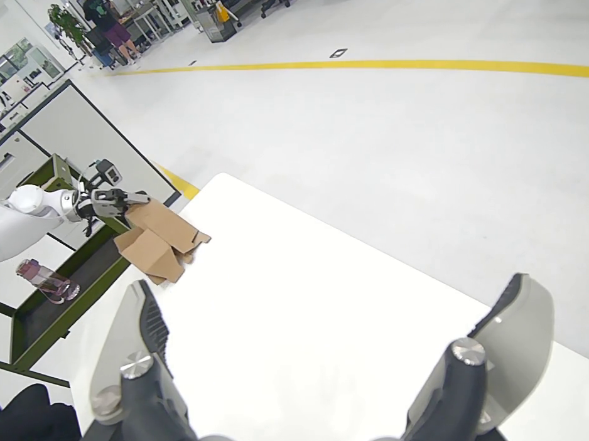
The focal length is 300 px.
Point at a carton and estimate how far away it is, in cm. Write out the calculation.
Location: (161, 238)
Opposite edges: (125, 216), (187, 264)
Span in the image = √((187 - 125)² + (264 - 216)²) = 78 px
Physical span ≈ 17.9 cm
Distance = focal length × physical span / span in the image = 300 × 17.9 / 78 = 68.8 cm
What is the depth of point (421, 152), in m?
1.429
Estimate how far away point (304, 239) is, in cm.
55.6
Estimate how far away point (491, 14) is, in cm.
187.9
